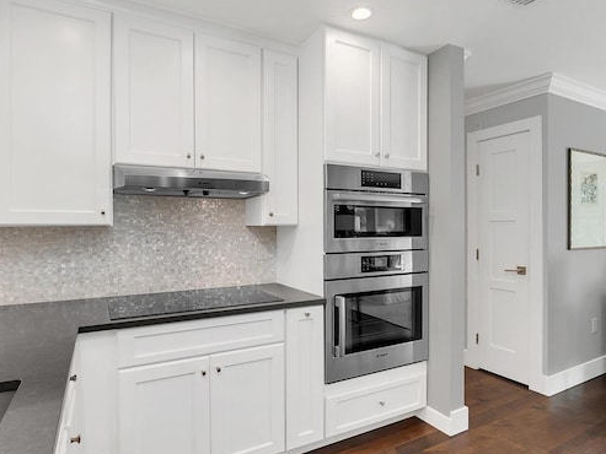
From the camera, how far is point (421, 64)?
2.63m

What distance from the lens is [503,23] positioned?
7.47 ft

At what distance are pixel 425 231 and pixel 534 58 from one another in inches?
57.9

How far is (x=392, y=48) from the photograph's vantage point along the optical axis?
8.24 feet

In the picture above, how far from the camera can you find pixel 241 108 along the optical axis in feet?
7.72

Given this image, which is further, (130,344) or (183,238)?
(183,238)

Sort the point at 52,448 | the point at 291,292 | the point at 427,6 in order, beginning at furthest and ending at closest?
1. the point at 291,292
2. the point at 427,6
3. the point at 52,448

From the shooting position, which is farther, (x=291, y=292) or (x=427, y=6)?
(x=291, y=292)

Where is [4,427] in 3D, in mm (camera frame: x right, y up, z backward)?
(-619, -416, -849)

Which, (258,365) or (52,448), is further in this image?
(258,365)

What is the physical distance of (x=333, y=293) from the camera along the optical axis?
231 cm

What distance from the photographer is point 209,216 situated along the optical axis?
101 inches

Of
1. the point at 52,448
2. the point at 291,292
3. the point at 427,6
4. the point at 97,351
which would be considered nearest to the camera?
the point at 52,448

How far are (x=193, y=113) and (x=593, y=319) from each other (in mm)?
3690

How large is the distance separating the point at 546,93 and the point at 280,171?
227cm

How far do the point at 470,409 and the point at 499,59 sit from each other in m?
2.52

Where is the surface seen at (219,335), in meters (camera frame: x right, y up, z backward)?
(-0.42, -0.54, -2.01)

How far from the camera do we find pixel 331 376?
90.4 inches

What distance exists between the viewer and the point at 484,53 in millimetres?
2672

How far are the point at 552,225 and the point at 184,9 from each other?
3022mm

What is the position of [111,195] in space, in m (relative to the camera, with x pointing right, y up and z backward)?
(-0.97, 0.16, -2.04)

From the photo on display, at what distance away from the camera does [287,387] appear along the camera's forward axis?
219 centimetres

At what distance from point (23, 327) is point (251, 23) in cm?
189
